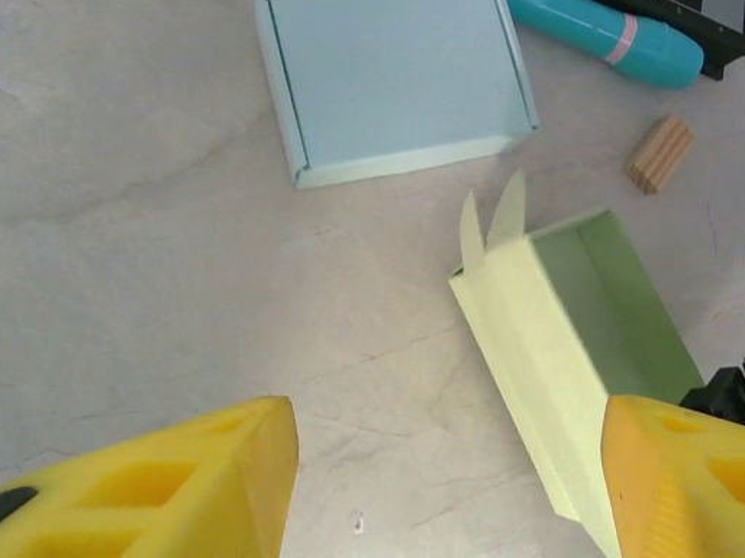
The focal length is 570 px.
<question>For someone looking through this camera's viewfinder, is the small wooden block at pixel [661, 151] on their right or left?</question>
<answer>Right</answer>
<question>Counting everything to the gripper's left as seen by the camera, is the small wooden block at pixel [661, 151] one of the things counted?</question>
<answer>No</answer>
